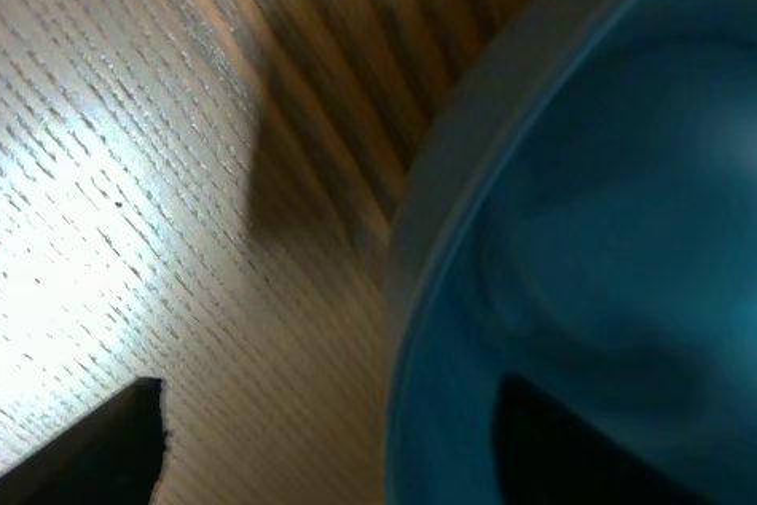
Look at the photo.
side offset from the gripper to the light blue cup: Right: 0.08 m.
the light blue cup forward separation from the jaw tips along the gripper's axis: 0.05 m.
